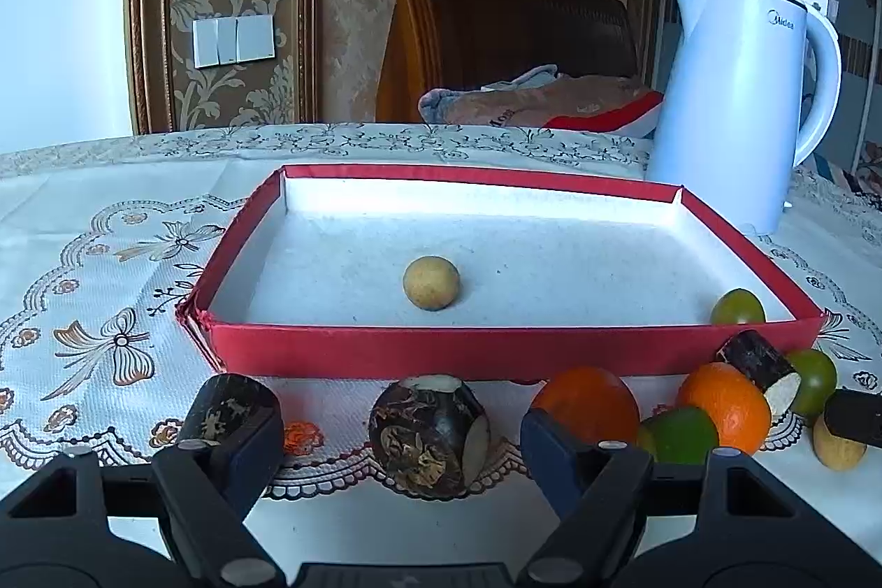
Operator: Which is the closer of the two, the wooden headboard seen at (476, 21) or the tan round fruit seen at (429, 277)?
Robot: The tan round fruit
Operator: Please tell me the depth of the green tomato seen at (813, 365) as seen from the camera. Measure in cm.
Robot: 19.5 centimetres
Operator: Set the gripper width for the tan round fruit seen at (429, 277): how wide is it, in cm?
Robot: 2.8 centimetres
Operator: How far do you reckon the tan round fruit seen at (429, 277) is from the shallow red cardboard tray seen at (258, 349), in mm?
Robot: 95 millimetres
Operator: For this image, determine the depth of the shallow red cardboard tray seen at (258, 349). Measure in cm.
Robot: 20.6 centimetres
